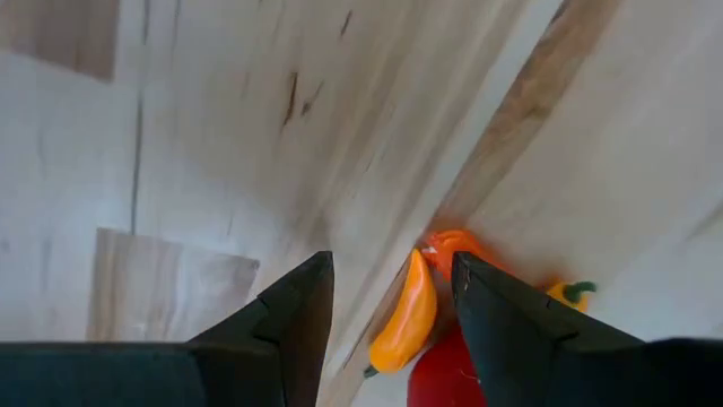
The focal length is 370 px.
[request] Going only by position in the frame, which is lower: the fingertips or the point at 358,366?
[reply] the point at 358,366
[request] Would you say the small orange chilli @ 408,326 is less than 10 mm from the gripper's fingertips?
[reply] no
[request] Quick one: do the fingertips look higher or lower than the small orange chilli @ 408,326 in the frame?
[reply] higher
